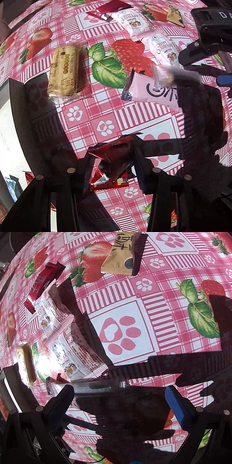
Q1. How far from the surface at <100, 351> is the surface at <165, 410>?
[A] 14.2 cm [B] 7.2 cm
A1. A

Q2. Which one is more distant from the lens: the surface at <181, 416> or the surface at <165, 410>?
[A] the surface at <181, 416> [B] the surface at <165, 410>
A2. B

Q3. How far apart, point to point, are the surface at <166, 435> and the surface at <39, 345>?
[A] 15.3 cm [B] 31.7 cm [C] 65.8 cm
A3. B

